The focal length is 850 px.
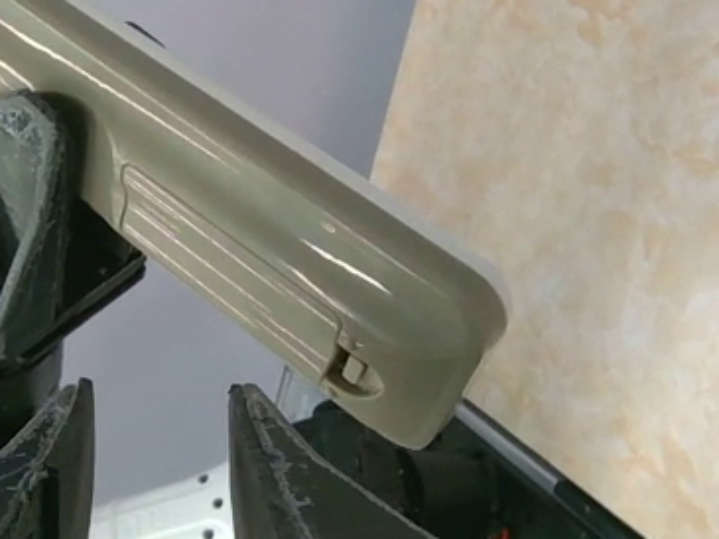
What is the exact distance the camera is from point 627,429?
1.631ft

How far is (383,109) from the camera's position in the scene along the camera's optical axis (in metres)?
0.811

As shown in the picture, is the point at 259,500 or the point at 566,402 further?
the point at 566,402

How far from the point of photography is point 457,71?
2.191 ft

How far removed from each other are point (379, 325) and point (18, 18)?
0.327 ft

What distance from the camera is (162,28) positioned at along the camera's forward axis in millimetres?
694

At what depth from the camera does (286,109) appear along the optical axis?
0.768 metres

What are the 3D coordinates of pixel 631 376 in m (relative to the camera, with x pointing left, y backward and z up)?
(-0.143, -0.498, -0.058)

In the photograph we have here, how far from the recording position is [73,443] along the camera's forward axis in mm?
112

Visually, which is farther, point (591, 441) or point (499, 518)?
point (499, 518)

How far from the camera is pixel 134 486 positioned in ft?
2.684

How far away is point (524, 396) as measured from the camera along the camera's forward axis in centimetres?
56.6

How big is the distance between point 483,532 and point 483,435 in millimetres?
64

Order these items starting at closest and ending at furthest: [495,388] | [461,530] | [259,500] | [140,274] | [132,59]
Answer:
[259,500] < [132,59] < [140,274] < [461,530] < [495,388]

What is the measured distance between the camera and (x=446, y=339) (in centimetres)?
15.0

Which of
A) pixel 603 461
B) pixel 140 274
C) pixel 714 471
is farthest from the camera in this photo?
pixel 603 461

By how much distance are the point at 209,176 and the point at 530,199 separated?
44.6cm

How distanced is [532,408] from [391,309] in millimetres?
428

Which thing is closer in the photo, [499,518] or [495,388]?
[499,518]

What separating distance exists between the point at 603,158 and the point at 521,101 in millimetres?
89

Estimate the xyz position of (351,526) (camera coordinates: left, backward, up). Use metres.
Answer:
(0.001, -0.087, -0.026)

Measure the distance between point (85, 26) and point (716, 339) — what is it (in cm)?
37.7

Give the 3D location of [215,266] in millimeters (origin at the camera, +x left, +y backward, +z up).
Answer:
(29, -170, 1)
